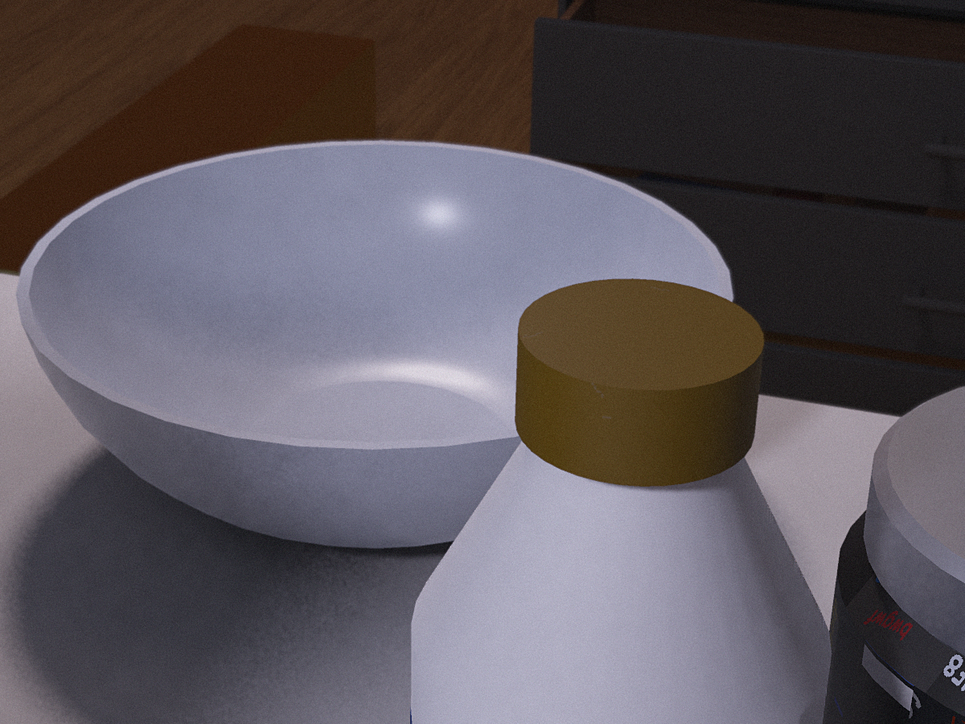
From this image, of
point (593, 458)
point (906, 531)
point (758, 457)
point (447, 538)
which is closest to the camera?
point (593, 458)

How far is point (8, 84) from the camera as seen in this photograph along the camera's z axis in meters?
2.889

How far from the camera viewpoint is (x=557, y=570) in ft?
0.748

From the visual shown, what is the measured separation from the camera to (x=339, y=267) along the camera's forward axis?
1.742 ft

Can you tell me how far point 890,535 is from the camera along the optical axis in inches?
10.66

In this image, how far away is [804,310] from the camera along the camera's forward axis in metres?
1.589

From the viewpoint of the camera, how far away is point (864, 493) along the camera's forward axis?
47.3 centimetres

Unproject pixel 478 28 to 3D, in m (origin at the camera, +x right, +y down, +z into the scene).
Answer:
(-0.007, -0.565, 3.184)

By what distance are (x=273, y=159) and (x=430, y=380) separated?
0.077 m

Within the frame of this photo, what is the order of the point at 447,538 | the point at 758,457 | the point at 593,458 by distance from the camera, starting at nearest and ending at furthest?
the point at 593,458, the point at 447,538, the point at 758,457

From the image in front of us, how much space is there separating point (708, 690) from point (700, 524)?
20 mm

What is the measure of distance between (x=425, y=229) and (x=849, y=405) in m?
1.124

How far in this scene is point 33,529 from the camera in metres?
0.451

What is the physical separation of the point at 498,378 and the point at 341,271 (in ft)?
0.187

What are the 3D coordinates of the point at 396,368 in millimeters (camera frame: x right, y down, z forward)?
(-24, 2, 516)

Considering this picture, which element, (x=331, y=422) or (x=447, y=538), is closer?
(x=447, y=538)

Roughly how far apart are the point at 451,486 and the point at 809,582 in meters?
0.098

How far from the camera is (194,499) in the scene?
16.30 inches

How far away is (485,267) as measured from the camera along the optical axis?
52.8 cm

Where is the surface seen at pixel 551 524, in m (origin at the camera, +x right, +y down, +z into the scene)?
(0.008, 0.020, 0.229)

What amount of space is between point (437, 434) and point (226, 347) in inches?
2.60

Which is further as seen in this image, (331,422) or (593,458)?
(331,422)

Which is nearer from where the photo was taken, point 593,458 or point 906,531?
point 593,458
